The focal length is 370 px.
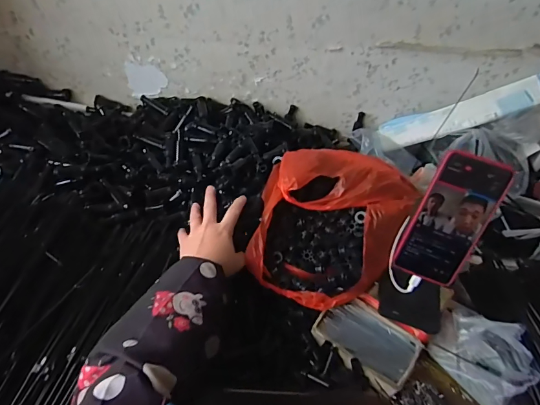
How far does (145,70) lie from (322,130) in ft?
1.246

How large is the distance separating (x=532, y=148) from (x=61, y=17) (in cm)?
90.9

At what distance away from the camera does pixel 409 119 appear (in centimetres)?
77.2

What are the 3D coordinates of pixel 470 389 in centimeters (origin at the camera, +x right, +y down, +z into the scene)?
(26.1, 24.7, 49.8)

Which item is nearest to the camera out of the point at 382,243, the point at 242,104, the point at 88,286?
the point at 88,286

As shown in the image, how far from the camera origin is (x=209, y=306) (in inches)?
15.24

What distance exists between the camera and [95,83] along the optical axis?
28.89 inches

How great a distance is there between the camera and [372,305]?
21.15 inches

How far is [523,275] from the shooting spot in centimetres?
61.0

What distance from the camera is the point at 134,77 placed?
729 millimetres

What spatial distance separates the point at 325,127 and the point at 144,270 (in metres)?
0.496

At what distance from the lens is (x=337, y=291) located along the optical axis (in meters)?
0.528

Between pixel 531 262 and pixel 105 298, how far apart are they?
26.45 inches

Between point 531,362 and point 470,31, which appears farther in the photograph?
point 470,31

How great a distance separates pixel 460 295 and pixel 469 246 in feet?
0.559

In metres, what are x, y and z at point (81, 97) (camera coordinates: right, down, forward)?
(-0.400, -0.220, 0.750)

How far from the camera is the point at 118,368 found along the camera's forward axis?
0.292 m

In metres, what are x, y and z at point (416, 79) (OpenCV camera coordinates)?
(0.280, -0.239, 0.750)

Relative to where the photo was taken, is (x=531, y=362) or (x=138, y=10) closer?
(x=531, y=362)

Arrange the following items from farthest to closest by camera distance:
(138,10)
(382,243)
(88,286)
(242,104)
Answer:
(242,104) > (138,10) > (382,243) > (88,286)

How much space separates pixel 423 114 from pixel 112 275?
64.7cm

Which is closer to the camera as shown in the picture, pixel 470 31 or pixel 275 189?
pixel 275 189

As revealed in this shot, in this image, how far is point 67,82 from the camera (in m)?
0.731
